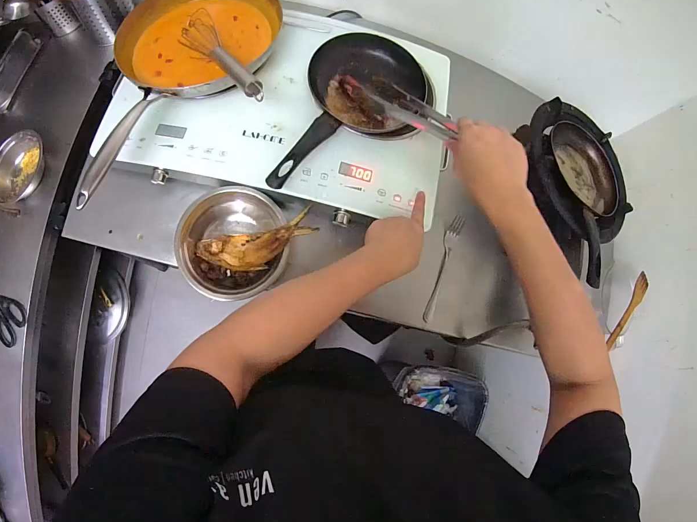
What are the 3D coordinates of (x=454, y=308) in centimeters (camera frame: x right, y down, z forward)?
(21.9, 9.3, 69.9)

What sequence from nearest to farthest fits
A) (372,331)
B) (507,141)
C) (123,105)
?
1. (507,141)
2. (123,105)
3. (372,331)

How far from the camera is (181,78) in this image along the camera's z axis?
1.563ft

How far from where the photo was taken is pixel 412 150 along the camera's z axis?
1.912ft

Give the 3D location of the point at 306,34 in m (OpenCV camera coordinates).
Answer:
(-0.065, -0.426, 0.560)

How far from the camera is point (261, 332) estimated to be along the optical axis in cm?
31.4

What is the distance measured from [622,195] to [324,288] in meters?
0.66

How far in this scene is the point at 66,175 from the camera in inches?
21.26

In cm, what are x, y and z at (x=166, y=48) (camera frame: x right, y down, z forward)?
(-29.9, -37.9, 47.1)

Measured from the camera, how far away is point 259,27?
1.656ft

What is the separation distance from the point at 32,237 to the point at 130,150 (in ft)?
1.04

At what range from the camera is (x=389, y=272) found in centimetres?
40.9

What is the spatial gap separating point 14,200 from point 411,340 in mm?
1435

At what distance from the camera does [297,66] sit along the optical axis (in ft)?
1.79

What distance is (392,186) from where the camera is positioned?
558 millimetres

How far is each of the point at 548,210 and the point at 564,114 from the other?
20.3cm

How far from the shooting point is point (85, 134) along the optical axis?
0.56 metres

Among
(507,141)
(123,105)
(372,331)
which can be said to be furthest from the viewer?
(372,331)

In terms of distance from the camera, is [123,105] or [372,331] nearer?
[123,105]

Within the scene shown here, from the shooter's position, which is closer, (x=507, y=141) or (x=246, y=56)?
(x=507, y=141)

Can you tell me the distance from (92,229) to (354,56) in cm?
55.7

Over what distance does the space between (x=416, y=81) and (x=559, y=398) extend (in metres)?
0.56

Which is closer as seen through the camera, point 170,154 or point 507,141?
point 507,141
